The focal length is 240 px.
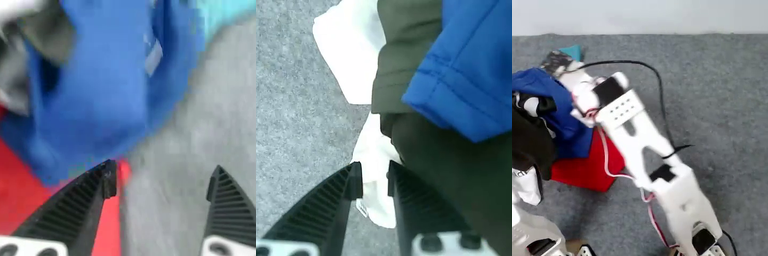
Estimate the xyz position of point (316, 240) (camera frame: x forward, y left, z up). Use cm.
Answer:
(7.9, 2.2, -3.7)

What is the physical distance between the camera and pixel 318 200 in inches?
3.82

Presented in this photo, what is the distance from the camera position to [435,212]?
0.303 ft

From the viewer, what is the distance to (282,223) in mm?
85

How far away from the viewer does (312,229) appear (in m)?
0.084

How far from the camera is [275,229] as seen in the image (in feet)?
0.267

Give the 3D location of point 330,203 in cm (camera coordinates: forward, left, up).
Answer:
(9.7, 2.1, -3.0)

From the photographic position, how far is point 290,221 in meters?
0.086

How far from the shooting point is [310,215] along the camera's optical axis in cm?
9.0

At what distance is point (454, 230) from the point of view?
0.272ft

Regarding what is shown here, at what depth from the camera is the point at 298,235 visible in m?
0.080
